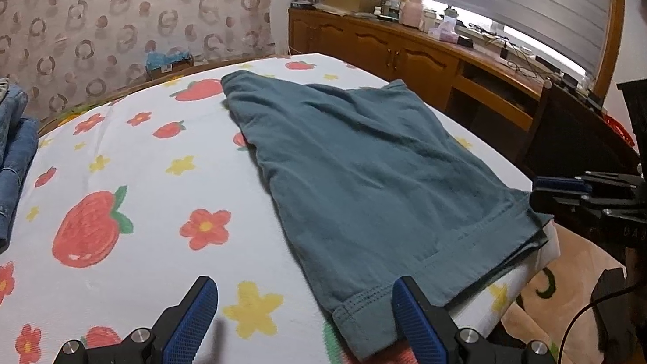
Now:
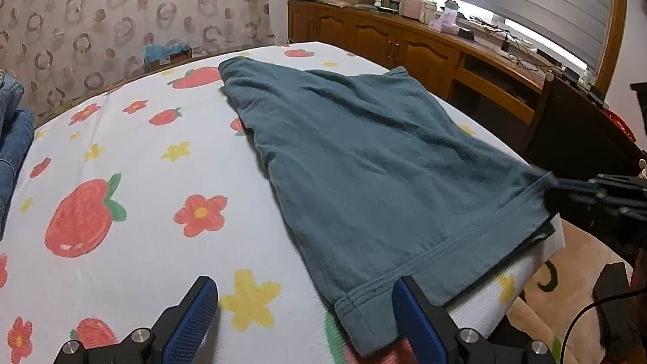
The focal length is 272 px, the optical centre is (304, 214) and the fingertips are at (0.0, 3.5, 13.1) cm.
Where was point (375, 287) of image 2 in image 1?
[370, 294]
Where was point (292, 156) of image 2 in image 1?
[293, 172]
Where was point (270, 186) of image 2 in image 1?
[272, 202]
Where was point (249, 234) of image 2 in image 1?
[252, 247]
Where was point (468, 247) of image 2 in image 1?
[462, 257]
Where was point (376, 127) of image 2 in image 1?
[375, 142]
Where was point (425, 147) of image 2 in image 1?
[422, 161]
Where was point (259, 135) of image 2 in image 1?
[261, 151]
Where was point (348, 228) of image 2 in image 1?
[346, 242]
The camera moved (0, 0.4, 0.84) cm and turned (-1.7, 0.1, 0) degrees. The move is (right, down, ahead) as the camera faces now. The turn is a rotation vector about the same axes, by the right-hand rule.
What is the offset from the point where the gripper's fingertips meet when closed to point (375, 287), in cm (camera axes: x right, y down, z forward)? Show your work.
In image 1: (370, 294)
Lens distortion: small
With the camera's turn undone = (370, 294) rotated by (1.7, -0.1, 0) degrees = (369, 285)
Parallax in x = 369 - 375 = -6 px, too small to triangulate
Depth by eye ~ 12.1 cm
Right of the camera ~ 3.3 cm
Down from the camera ~ 3.4 cm
From the fingertips = (right, down, depth) - fingertips = (3.3, 3.4, 12.1) - (0.0, 3.5, 13.1) = (3.3, -0.1, -1.0) cm
Between the fingers? maybe
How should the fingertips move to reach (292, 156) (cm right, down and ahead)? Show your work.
In image 1: (293, 172)
Lens distortion: small
With the camera's turn undone = (293, 172) rotated by (1.7, -0.1, 0) degrees = (292, 164)
Parallax in y = 164 - 156 = 8 px, too small to triangulate
Depth by eye ~ 17.7 cm
Right of the camera = (x - centre x) * depth / focal length = (292 - 304) * 17.7 / 272 = -0.8 cm
Down from the camera = (y - centre y) * depth / focal length = (156 - 214) * 17.7 / 272 = -3.8 cm
From the fingertips = (right, down, depth) - fingertips = (-0.8, -3.8, 17.7) - (0.0, 3.5, 13.1) = (-0.8, -7.3, 4.6) cm
Between the fingers? no
